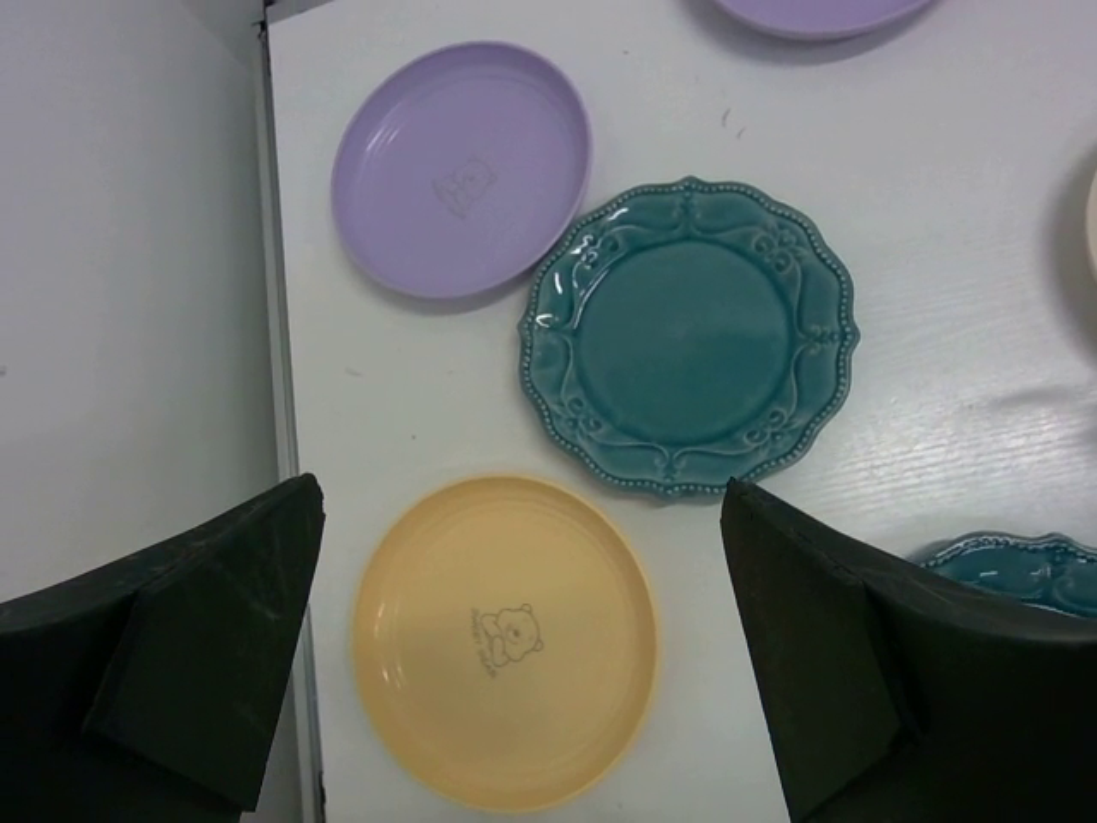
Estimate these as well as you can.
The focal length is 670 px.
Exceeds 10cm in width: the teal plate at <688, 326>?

yes

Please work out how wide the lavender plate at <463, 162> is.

19.8cm

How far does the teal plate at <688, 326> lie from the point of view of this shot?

43.0cm

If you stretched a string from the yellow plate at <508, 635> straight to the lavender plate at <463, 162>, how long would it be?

33.6cm

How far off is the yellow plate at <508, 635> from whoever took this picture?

42.4cm

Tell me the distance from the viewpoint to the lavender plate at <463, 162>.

49.5cm

